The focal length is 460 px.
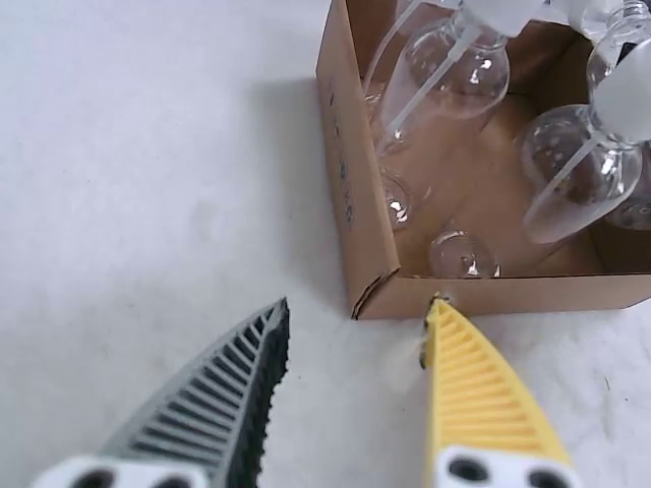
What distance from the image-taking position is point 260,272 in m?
0.209

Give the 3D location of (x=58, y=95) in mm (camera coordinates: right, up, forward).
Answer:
(-141, 80, 242)

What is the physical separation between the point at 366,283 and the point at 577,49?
0.710 ft

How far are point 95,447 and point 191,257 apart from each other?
8.3cm

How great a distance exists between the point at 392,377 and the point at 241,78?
188 millimetres

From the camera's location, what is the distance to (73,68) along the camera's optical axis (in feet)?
0.829

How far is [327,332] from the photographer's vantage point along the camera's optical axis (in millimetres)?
201

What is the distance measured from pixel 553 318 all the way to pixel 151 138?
0.730 ft

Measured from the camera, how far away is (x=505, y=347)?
0.215m

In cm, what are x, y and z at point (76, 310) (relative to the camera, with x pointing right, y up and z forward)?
(-10.2, -2.6, 18.8)

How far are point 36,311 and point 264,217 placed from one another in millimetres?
104

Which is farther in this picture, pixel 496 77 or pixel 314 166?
pixel 314 166

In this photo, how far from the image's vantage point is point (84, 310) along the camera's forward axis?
0.620ft

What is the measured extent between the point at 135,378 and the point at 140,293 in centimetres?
3.6

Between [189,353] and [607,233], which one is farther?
[607,233]

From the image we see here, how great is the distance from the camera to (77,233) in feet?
0.674

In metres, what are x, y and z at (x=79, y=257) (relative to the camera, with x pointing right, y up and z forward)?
(-0.107, -0.005, 0.200)

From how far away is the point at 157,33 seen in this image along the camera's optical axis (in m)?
0.277

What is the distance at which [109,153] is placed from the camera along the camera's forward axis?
22.9cm

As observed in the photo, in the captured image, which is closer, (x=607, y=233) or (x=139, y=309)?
(x=139, y=309)

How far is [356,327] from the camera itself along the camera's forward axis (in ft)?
0.668
